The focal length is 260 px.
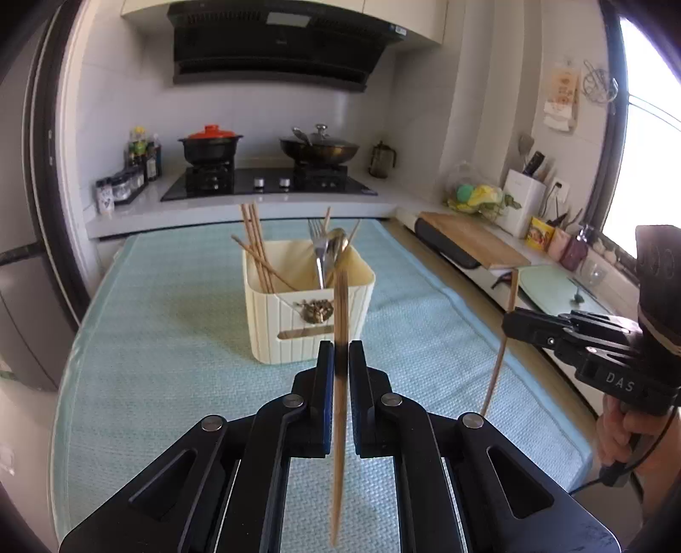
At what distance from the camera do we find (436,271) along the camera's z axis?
0.64 meters

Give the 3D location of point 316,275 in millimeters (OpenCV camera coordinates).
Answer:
(-33, -9, 389)

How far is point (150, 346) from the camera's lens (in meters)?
0.32

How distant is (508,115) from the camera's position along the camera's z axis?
2.350 ft

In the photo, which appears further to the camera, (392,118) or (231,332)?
(392,118)

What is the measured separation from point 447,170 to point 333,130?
60.0 cm

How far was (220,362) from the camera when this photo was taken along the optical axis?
1.085 ft

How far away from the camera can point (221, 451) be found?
58 millimetres

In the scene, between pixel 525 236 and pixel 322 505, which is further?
pixel 525 236

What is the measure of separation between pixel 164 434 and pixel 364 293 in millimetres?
306

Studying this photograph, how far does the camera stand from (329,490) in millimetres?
212

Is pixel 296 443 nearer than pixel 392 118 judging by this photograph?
Yes

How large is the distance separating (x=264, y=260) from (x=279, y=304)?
10.5 centimetres

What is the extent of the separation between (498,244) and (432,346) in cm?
44.6

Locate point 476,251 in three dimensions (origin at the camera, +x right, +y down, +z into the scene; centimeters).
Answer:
(34.1, -7.6, 58.5)

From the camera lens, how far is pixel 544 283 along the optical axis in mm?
517

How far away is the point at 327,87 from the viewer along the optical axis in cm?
101.8

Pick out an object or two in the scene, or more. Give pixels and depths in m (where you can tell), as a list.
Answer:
- upright wooden chopstick [339, 426]
- teal mat [170, 340]: 0.337 m
- wooden cutting board [473, 243]: 0.625 m
- red-lidded pot [211, 145]: 0.732 m
- cream ribbed utensil holder [273, 319]: 0.295 m
- wok [319, 149]: 0.834 m
